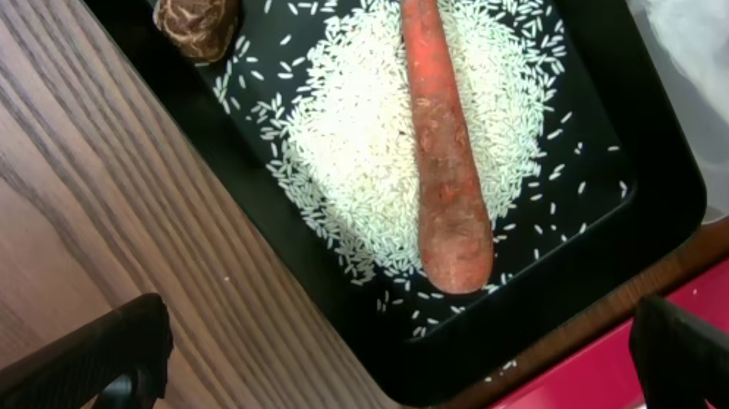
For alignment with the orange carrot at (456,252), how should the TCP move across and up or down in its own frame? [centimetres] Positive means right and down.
[2, 7]
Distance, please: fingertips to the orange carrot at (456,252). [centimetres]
13
